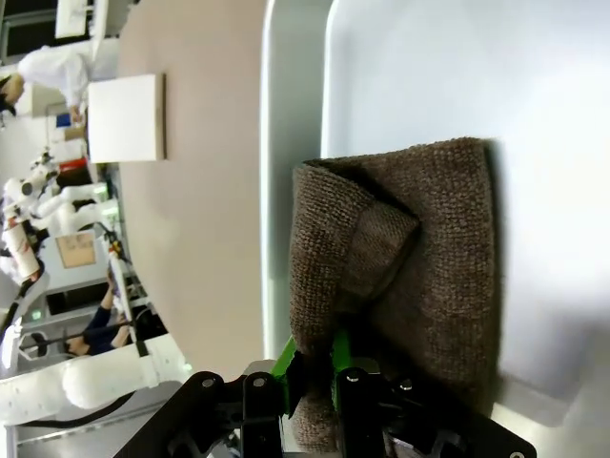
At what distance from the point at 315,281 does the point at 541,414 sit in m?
0.097

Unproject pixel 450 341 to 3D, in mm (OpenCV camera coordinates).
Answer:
(47, 34, 103)

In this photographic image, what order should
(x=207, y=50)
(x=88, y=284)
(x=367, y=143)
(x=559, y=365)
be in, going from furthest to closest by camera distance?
(x=88, y=284), (x=207, y=50), (x=367, y=143), (x=559, y=365)

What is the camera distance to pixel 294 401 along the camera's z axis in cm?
11.0

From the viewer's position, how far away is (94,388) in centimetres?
59.9

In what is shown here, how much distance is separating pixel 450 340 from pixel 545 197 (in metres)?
0.054

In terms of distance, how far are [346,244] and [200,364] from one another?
1.363 feet

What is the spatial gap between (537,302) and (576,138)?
52mm

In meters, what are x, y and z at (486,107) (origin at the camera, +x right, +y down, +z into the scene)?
(0.058, -0.041, 0.095)

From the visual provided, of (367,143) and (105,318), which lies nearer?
(367,143)

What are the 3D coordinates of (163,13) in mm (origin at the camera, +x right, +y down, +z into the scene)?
(-177, -278, 348)

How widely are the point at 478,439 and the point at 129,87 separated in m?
0.457

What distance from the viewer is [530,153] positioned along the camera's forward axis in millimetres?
87

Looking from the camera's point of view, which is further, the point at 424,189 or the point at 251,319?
the point at 251,319

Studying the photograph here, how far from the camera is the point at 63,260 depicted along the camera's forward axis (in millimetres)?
2593

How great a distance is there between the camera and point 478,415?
7.5 centimetres

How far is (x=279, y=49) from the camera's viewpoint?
14.2 cm

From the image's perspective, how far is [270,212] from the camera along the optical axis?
0.166 meters

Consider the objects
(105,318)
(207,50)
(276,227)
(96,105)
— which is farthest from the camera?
(105,318)

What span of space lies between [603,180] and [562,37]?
4.2 cm

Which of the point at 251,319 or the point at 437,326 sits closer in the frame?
the point at 437,326

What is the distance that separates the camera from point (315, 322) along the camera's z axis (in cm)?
12.0

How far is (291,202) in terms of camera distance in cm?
16.6
